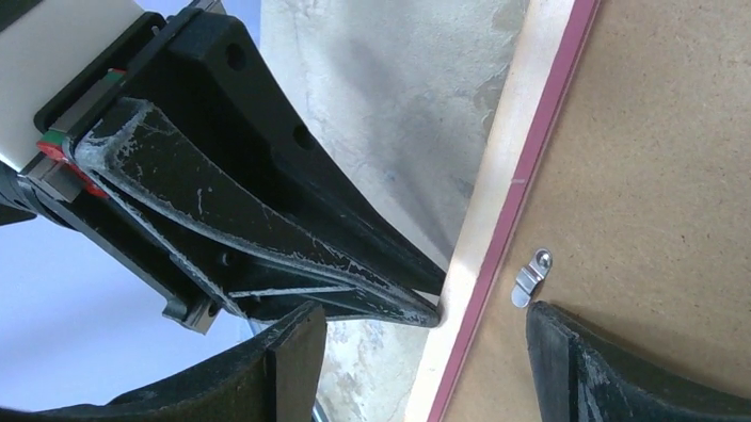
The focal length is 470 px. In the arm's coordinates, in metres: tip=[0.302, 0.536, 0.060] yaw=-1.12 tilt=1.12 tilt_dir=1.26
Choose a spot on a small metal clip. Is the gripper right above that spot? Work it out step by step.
Small metal clip: pixel (533, 272)
Going straight down, the gripper lands at: (501, 294)
Offset right in the image ≈ 0.015 m
Offset up in the image ≈ 0.012 m
Image right, in the arm's axes = (cos(yaw), sin(yaw)) = (cos(-1.12), sin(-1.12)) = (0.436, -0.900)
Image up, in the arm's axes = (-sin(yaw), cos(yaw)) = (0.900, 0.436)
Move = offset right × image right + offset up × image up = 0.015 × (0.436, -0.900) + 0.012 × (0.900, 0.436) = (0.017, -0.008) m
Goal = tip + move = (0.302, 0.536) + (0.017, -0.008) = (0.319, 0.528) m
Length of the move = √(0.017² + (-0.008)²) = 0.019 m
Lined up (within 0.02 m)? 0.019 < 0.02, so yes
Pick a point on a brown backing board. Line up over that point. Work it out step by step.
Brown backing board: pixel (700, 210)
Going straight down, the gripper lands at: (501, 294)
Offset right in the image ≈ 0.065 m
Offset up in the image ≈ 0.036 m
Image right, in the arm's axes = (cos(yaw), sin(yaw)) = (cos(-1.12), sin(-1.12)) = (0.436, -0.900)
Image up, in the arm's axes = (-sin(yaw), cos(yaw)) = (0.900, 0.436)
Move = offset right × image right + offset up × image up = 0.065 × (0.436, -0.900) + 0.036 × (0.900, 0.436) = (0.061, -0.043) m
Goal = tip + move = (0.302, 0.536) + (0.061, -0.043) = (0.363, 0.493) m
Length of the move = √(0.061² + (-0.043)²) = 0.075 m
Lined up before moving (within 0.02 m)? 0.075 ≥ 0.02, so no
